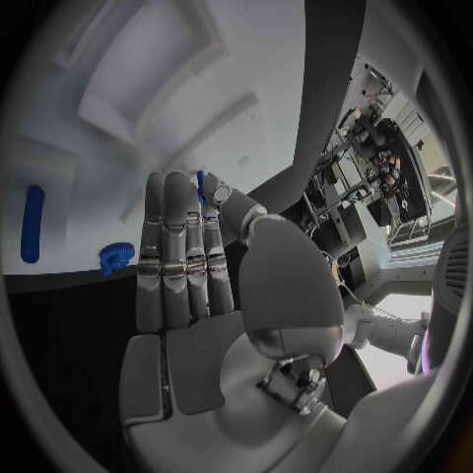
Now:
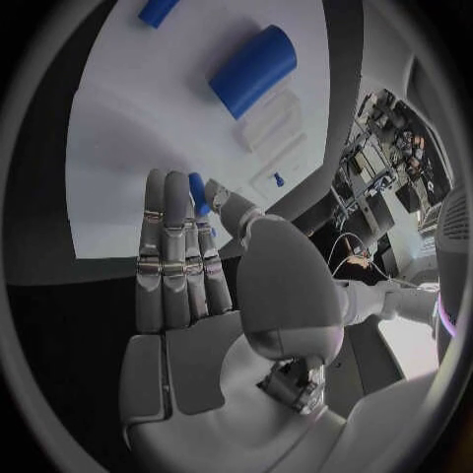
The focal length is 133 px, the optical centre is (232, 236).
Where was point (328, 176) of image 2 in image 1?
[300, 182]
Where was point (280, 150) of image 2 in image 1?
[204, 125]
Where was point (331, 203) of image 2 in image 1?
[303, 210]
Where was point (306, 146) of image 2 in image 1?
[263, 126]
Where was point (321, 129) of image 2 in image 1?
[291, 102]
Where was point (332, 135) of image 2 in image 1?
[309, 121]
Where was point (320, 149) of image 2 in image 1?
[289, 139]
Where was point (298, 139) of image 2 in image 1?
[242, 107]
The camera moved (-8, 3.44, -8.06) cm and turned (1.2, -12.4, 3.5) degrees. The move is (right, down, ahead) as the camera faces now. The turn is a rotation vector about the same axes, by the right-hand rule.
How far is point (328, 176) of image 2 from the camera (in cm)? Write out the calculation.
Same point in image 1: (300, 182)
Lens distortion: too large to triangulate
Estimated depth ≈ 39.2 cm
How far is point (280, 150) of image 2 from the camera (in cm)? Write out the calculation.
Same point in image 1: (204, 125)
Lens distortion: too large to triangulate
Estimated depth ≈ 18.0 cm
